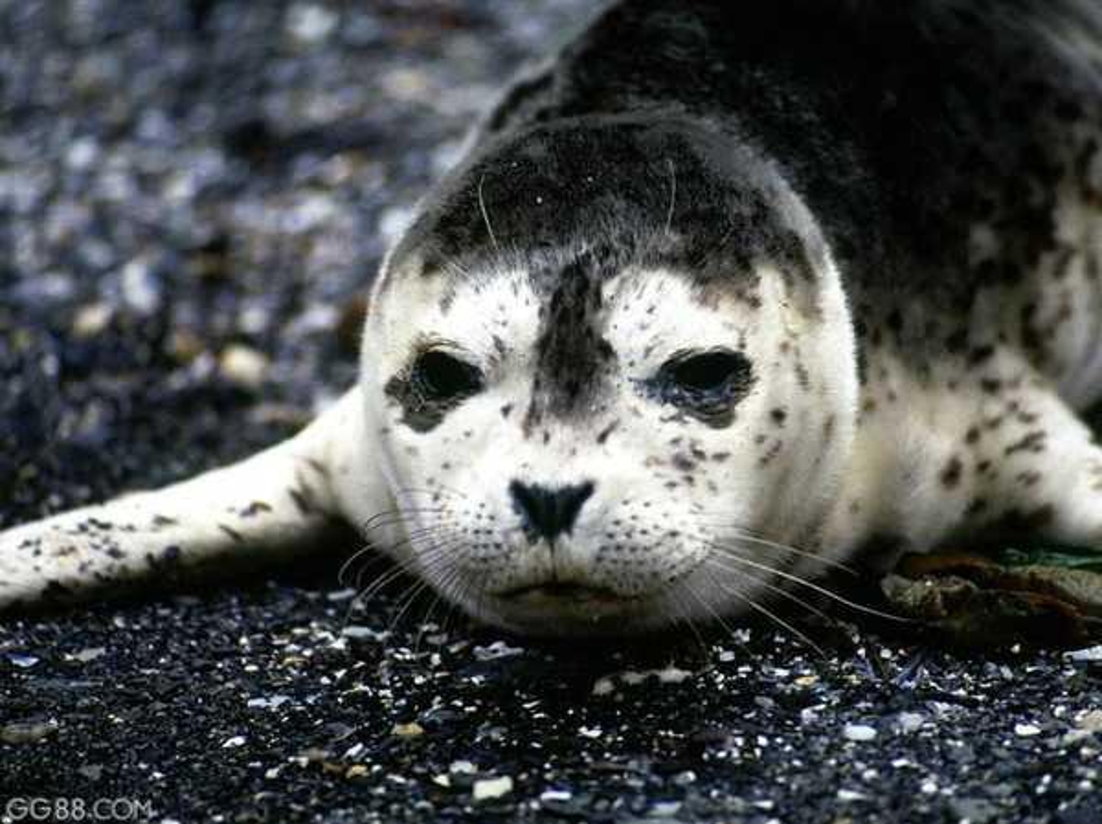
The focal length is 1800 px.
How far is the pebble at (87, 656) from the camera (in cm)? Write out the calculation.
Edges: (72, 659), (106, 650)
Real span ≈ 8.1 cm
Span in the image = √((106 - 72)² + (659 - 650)²) = 35 px
Depth = focal length × real span / span in the image = 1800 × 8.1 / 35 = 416.6 cm
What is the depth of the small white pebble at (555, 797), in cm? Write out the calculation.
Edges: (538, 796), (573, 796)
Real span ≈ 6.3 cm
Span in the image = 573 - 538 = 35 px
Depth = focal length × real span / span in the image = 1800 × 6.3 / 35 = 324.0 cm
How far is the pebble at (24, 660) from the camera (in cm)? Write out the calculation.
Edges: (7, 657), (39, 661)
Real span ≈ 7.4 cm
Span in the image = √((39 - 7)² + (661 - 657)²) = 32 px
Depth = focal length × real span / span in the image = 1800 × 7.4 / 32 = 416.2 cm
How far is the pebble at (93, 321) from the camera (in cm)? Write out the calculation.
Edges: (73, 319), (112, 319)
Real span ≈ 14.6 cm
Span in the image = 112 - 73 = 39 px
Depth = focal length × real span / span in the image = 1800 × 14.6 / 39 = 673.8 cm
